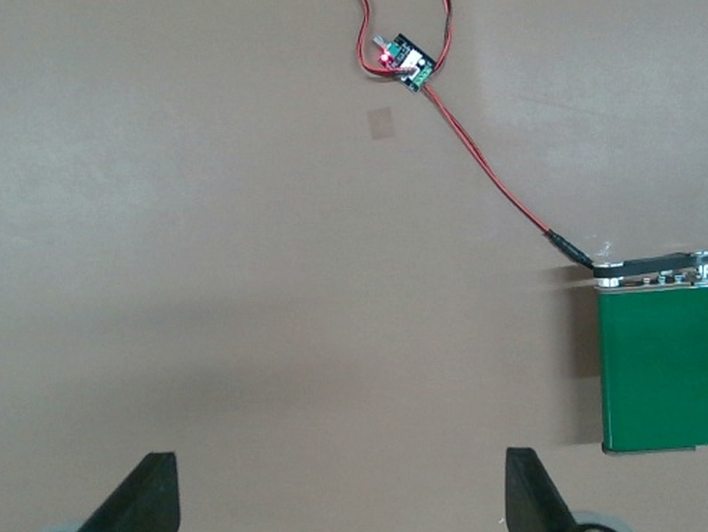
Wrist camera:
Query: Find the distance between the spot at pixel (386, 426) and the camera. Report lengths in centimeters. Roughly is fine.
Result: 59 cm
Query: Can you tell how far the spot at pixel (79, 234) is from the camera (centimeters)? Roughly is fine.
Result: 59 cm
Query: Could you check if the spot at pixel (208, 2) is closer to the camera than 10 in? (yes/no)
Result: no
